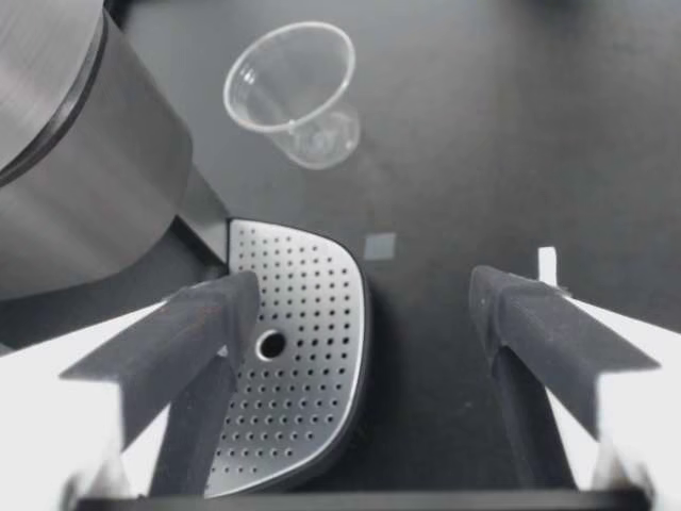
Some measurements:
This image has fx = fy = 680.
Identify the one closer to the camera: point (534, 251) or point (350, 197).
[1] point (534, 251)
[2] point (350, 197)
[1]

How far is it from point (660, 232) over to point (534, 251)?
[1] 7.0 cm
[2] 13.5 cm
[1]

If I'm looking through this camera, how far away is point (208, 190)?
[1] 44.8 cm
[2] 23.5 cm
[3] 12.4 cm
[1]

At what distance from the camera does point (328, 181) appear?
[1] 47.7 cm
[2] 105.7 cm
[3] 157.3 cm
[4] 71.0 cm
[1]

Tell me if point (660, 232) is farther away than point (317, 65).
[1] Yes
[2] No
[2]

